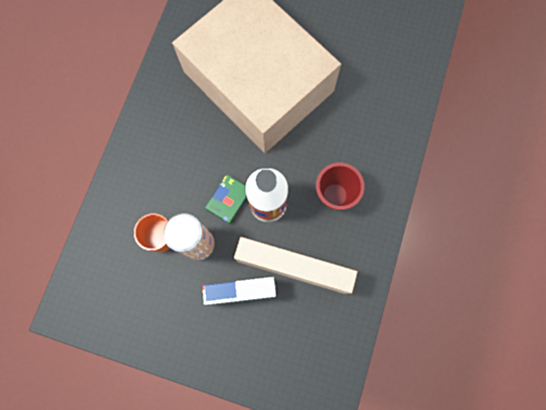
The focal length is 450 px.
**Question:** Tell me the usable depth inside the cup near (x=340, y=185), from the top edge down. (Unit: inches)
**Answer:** Approximately 2.5 inches.

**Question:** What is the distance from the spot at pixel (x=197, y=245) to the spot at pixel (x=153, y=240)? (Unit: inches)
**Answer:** Approximately 6.2 inches.

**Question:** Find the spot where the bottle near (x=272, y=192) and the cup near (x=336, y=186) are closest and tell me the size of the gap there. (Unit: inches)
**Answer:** Approximately 1.8 inches.

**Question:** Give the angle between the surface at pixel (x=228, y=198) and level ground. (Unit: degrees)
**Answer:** Approximately 0 deg.

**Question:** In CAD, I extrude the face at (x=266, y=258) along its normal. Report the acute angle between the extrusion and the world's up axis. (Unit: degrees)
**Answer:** Approximately 0 deg.

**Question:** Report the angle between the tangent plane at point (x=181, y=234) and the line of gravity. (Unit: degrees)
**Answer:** Approximately 90 deg.

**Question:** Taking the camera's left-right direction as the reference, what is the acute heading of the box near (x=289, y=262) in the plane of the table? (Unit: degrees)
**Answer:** Approximately 16 deg.

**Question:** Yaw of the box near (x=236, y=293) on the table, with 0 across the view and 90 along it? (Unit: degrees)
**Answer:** Approximately 7 deg.

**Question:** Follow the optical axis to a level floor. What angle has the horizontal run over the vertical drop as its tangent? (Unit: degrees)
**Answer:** Approximately 12 deg.

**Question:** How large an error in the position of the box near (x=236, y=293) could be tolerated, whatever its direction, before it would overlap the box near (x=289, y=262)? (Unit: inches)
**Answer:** Approximately 0.4 inches.

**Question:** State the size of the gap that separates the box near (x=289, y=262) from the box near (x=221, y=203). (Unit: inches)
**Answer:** Approximately 1.5 inches.

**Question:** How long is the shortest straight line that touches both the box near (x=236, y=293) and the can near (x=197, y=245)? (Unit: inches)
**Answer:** Approximately 1.8 inches.

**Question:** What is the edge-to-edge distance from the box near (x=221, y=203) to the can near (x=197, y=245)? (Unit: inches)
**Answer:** Approximately 1.1 inches.

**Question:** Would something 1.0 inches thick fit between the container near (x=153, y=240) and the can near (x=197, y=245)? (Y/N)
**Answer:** N.

